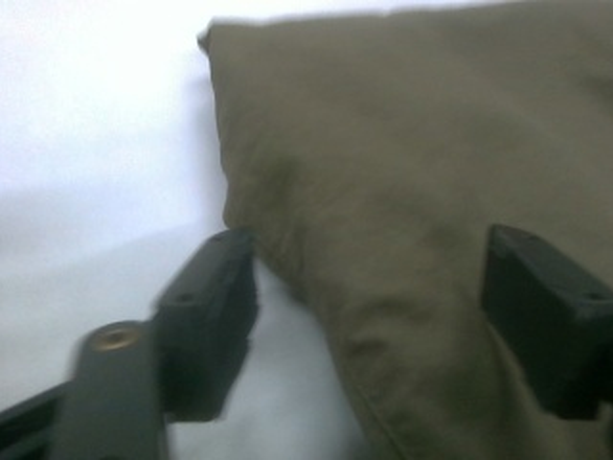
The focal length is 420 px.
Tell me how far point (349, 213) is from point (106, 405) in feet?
0.198

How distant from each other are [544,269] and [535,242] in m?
0.010

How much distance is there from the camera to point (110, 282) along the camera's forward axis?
124mm

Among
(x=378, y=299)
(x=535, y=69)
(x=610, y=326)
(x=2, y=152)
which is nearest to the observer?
(x=610, y=326)

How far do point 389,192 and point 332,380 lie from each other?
57 millimetres

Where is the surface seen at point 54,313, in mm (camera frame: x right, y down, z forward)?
(-69, 23, 118)

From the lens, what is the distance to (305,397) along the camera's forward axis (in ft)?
0.376

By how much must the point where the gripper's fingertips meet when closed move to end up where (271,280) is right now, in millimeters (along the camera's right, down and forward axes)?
(-27, 8, 15)

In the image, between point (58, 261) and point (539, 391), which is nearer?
point (539, 391)

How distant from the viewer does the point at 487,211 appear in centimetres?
10.7

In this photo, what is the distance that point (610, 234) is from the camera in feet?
0.373

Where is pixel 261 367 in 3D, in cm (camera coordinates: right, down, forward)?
(-1.2, 3.8, 11.8)

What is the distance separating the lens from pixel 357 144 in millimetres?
105

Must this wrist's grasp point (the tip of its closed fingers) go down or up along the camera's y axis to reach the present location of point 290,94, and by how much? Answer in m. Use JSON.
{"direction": "up", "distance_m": 0.044}

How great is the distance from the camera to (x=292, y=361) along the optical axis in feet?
0.391

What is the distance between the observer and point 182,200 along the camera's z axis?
13.9cm

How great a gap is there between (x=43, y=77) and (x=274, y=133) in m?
0.107

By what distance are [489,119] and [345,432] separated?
106 millimetres

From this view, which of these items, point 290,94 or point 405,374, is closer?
point 405,374

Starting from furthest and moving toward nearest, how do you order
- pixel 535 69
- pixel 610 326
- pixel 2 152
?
pixel 535 69
pixel 2 152
pixel 610 326

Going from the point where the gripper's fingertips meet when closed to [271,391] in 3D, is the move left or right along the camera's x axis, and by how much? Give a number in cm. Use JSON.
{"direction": "left", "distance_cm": 2.6}

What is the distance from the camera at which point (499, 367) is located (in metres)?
0.083

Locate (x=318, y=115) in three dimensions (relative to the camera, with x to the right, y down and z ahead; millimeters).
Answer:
(3, -30, 110)

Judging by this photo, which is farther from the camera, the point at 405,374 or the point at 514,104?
the point at 514,104

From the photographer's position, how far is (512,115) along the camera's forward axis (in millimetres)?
140

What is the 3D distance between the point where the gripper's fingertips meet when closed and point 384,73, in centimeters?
6.2

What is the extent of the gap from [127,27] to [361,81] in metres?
0.110
